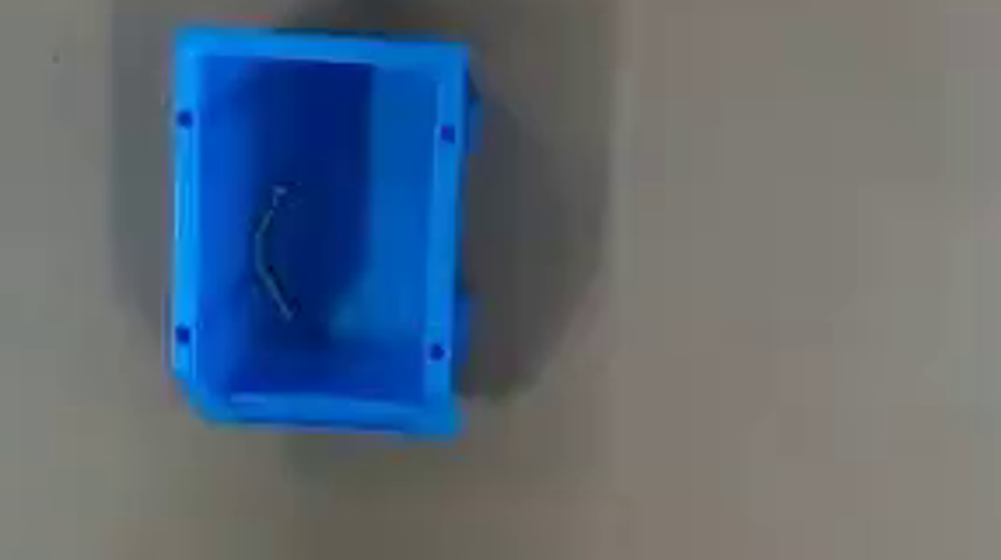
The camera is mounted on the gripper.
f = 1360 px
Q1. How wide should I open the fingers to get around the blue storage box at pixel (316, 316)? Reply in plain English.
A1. Edge to edge, the blue storage box at pixel (316, 316) spans 11.2 cm.

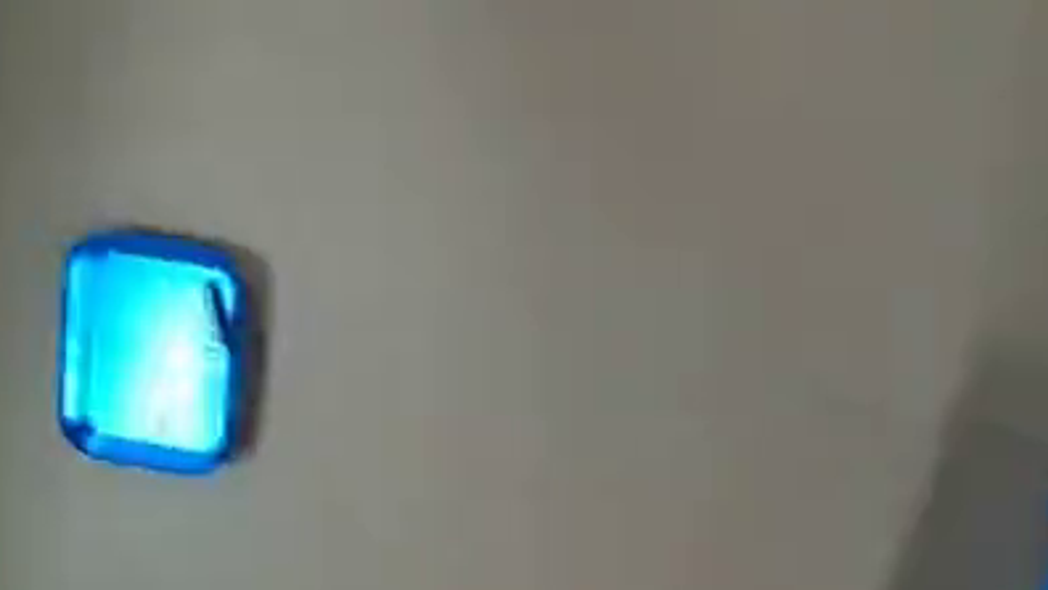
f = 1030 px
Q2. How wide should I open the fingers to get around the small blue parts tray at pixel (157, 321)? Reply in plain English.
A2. Edge to edge, the small blue parts tray at pixel (157, 321) spans 8.9 cm.

